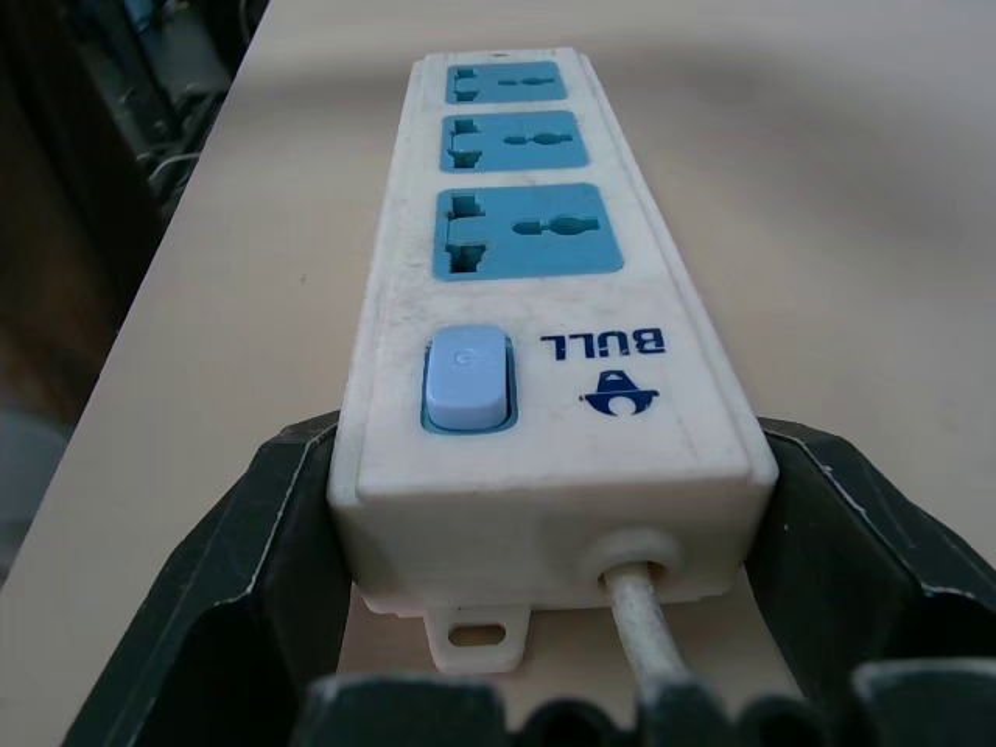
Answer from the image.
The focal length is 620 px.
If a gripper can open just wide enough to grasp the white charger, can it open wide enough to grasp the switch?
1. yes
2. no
1
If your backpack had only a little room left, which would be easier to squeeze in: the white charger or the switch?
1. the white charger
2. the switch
2
